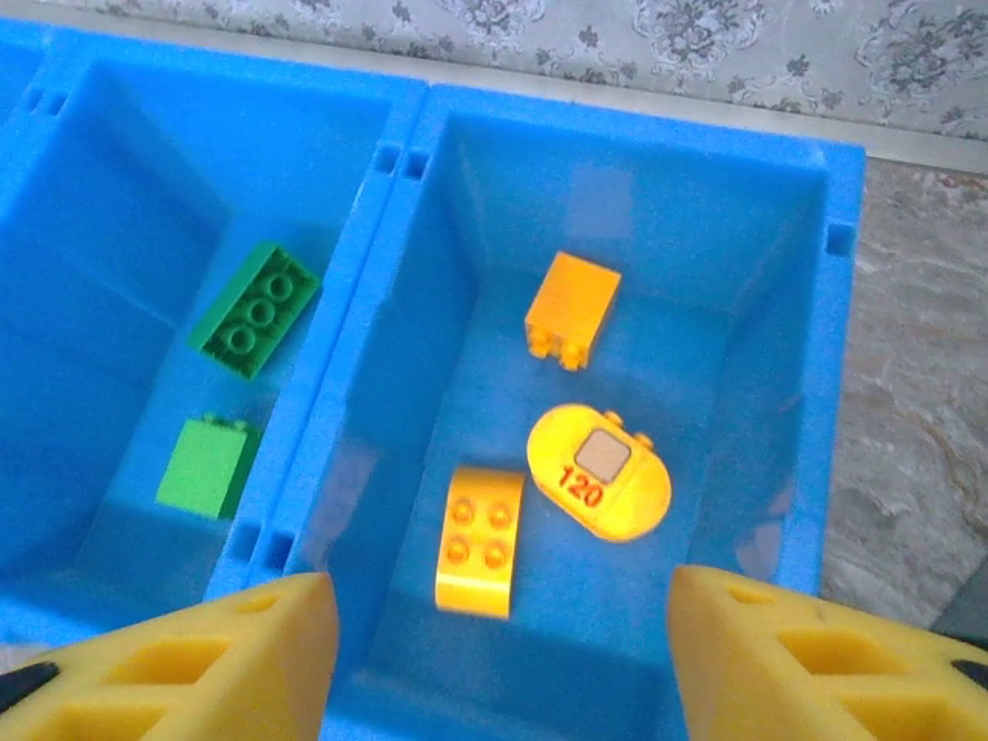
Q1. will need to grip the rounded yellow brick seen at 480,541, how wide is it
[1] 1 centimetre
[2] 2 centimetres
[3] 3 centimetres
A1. [3]

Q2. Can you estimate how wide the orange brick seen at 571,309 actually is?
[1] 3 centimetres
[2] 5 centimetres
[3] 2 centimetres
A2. [1]

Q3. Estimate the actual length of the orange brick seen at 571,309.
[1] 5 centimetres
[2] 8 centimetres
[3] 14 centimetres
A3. [1]

